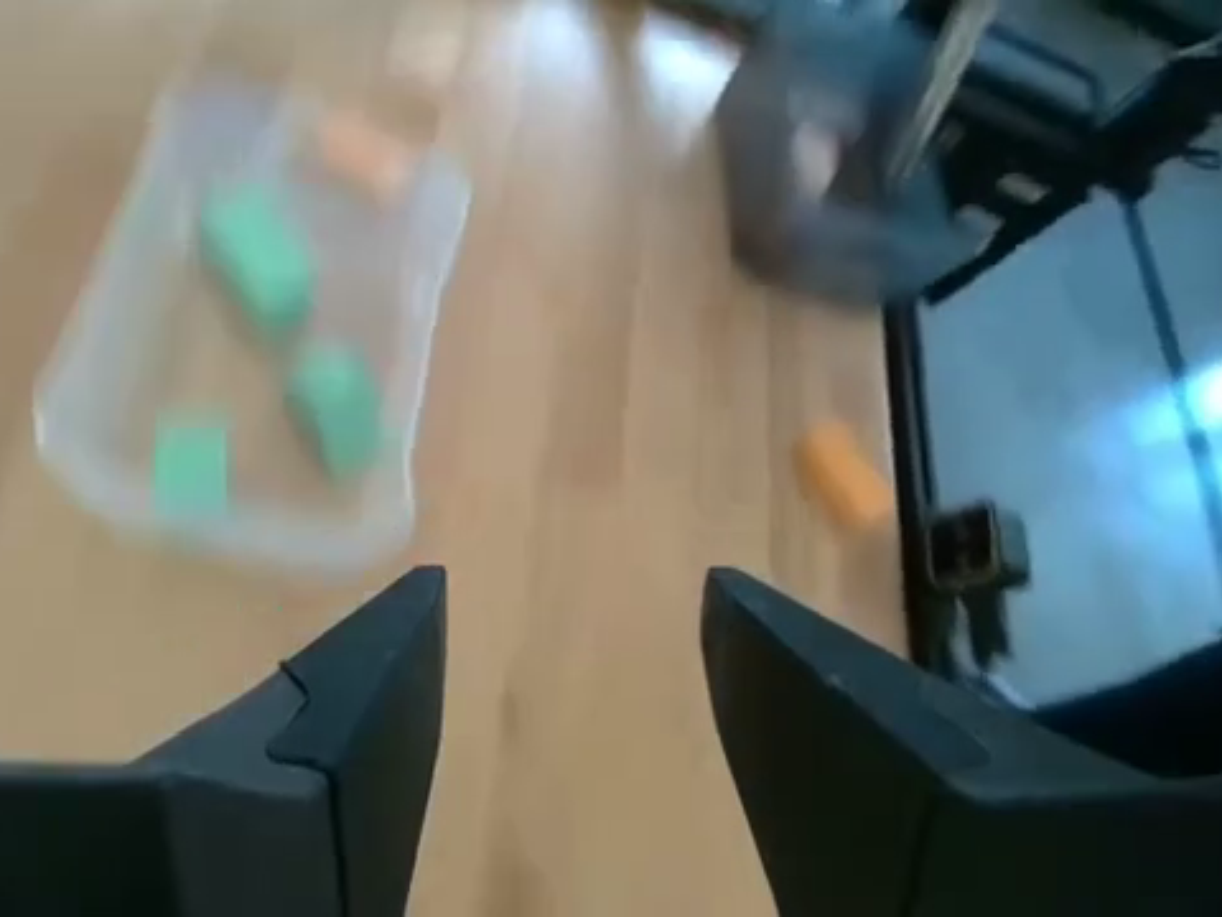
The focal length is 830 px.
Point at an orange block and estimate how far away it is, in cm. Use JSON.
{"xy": [838, 472], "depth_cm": 49.4}
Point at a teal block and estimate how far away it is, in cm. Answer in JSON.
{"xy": [258, 250], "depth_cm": 39.6}
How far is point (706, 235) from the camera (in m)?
0.558
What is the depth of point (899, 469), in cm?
53.3
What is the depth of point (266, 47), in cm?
49.4
